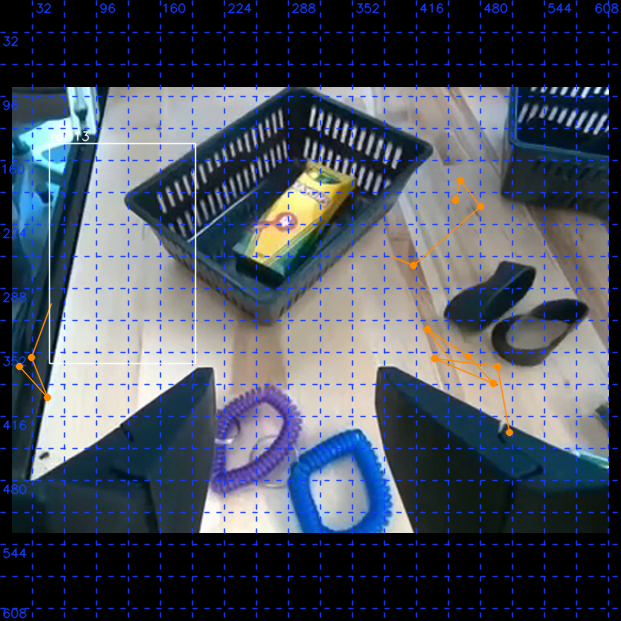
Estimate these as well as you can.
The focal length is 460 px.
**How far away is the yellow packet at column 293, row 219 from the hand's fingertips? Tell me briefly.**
Roughly 7.9 inches.

